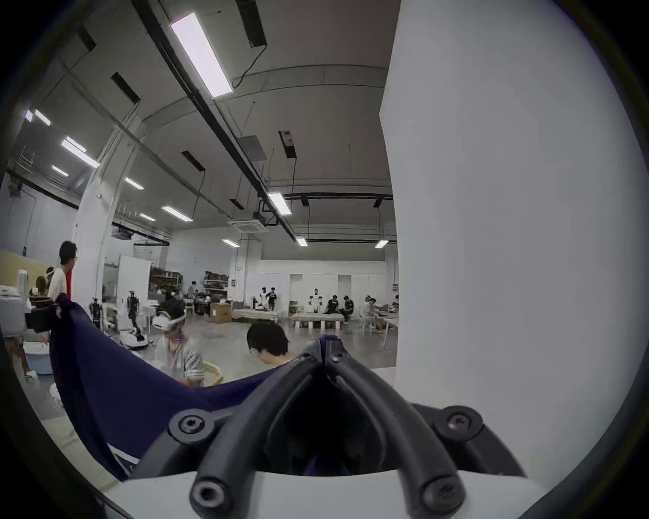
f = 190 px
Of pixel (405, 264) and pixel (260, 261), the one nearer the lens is pixel (405, 264).
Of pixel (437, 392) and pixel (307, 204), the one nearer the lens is pixel (437, 392).
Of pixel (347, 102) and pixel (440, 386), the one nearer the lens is pixel (440, 386).
